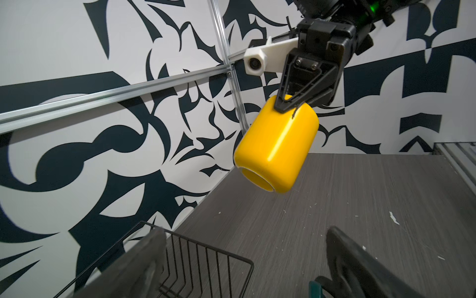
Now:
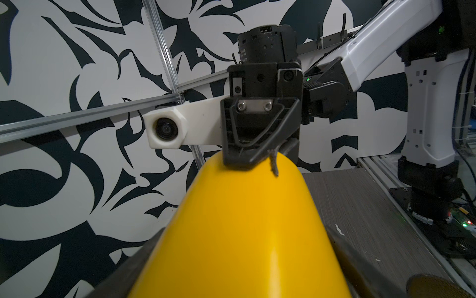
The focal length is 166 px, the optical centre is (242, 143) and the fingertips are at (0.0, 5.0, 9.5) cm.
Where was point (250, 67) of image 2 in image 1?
[311, 30]
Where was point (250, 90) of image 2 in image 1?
[309, 47]
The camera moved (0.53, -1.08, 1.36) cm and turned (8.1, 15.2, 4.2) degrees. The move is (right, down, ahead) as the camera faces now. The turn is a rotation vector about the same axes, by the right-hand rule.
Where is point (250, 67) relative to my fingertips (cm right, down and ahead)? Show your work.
In image 1: (311, 30)
Lens distortion: small
Corrected for the turn = (311, 30) rotated by (-8.1, -15.2, -4.2) degrees = (254, 65)
Parallax in x = 254 - 250 = 4 px, too small to triangulate
Depth ≈ 14.8 cm
Right of the camera ≈ 0.7 cm
Down from the camera ≈ -6.3 cm
Offset = (right, down, depth) - fingertips = (0.7, -6.3, 14.8) - (0.0, 5.0, 9.5) = (0.7, -11.3, 5.3) cm
If I closed now, would that point be between the fingertips? no
